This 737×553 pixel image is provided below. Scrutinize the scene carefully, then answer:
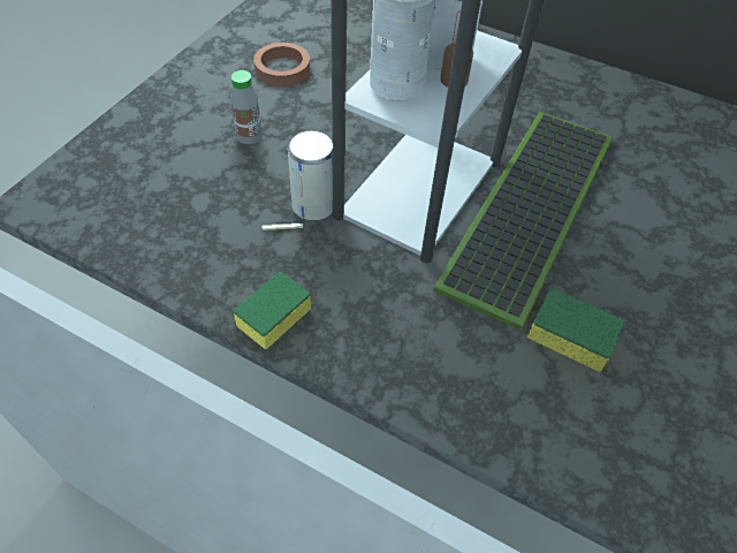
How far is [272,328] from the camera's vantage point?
0.814 m

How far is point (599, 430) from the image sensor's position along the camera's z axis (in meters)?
0.787

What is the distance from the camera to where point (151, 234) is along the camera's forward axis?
944 mm

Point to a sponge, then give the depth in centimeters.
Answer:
(272, 309), 82.9 centimeters

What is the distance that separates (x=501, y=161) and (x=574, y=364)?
1.244 ft

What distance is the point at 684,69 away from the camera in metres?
1.195

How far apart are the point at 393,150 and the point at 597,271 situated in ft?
1.215

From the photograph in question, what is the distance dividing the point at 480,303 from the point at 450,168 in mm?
264

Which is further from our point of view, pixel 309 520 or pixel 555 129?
pixel 555 129

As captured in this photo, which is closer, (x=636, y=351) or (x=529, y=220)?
(x=636, y=351)

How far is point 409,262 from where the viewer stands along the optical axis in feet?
3.055

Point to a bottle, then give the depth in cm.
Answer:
(245, 108), 101.1 cm

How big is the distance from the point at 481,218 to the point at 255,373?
35.13 inches

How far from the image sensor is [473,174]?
40.57 inches

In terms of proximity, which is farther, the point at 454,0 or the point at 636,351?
the point at 636,351

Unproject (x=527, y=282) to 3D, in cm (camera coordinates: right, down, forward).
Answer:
(22.0, 0.9, 89.6)

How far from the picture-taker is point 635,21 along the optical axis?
1.176 m

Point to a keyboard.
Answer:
(524, 220)

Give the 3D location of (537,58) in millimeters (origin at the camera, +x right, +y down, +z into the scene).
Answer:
(322, -417, 1243)

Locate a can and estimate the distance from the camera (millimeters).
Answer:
(311, 175), 892 millimeters

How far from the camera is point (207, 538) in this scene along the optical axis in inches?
40.00
